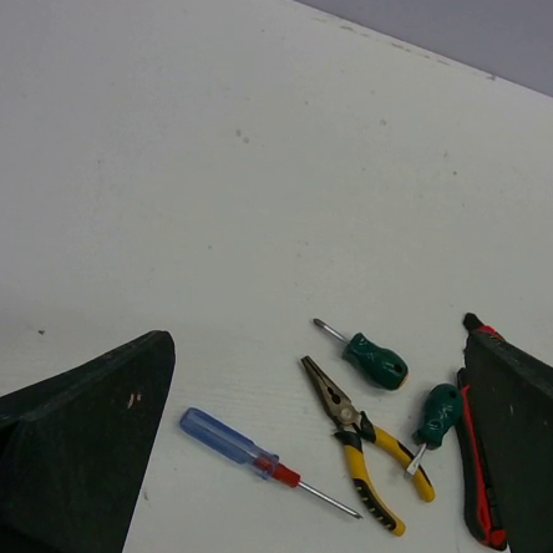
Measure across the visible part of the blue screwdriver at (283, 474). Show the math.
Physical size ≈ 16.2 cm
Edges: (182, 414), (354, 517)
Apparent size = sqrt((354 - 182)^2 + (517 - 414)^2) = 200 px
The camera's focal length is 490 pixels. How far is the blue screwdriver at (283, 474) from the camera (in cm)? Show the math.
Depth = focal length * physical size / apparent size = 490 * 16.2 / 200 = 39.7 cm
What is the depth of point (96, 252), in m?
0.397
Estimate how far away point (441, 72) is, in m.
0.664
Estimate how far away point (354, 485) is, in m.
0.403
